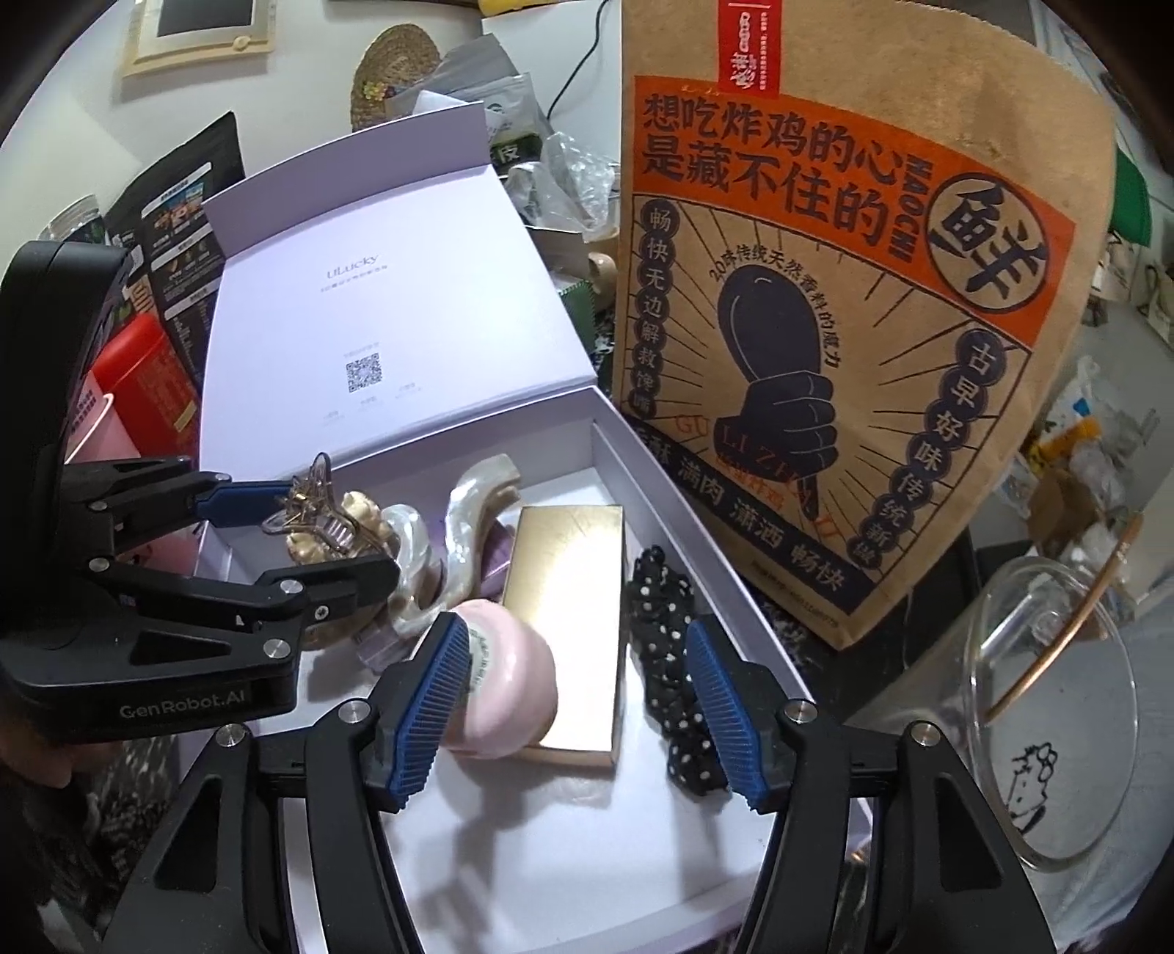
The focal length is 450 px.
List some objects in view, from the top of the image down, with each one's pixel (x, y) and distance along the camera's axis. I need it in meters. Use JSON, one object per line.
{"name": "white gift box", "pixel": [384, 307], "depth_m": 0.219}
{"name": "gold box", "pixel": [565, 579], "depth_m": 0.165}
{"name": "black polka dot scrunchie", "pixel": [660, 599], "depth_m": 0.169}
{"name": "pink round container", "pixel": [511, 701], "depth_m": 0.114}

